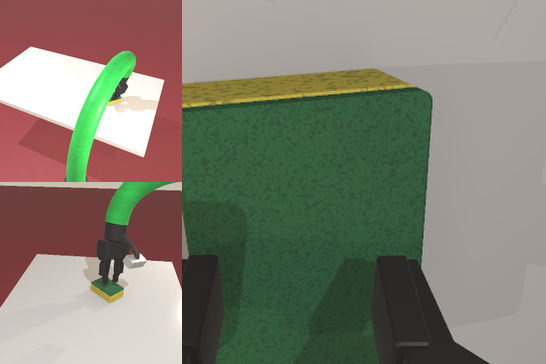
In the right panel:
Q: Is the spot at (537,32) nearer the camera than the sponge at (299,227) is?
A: no
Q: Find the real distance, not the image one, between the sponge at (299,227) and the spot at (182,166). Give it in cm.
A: roughly 3.0 centimetres
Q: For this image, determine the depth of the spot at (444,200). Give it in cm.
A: roughly 16.0 centimetres
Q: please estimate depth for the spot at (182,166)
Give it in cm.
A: roughly 9.2 centimetres
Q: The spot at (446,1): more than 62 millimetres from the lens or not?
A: yes
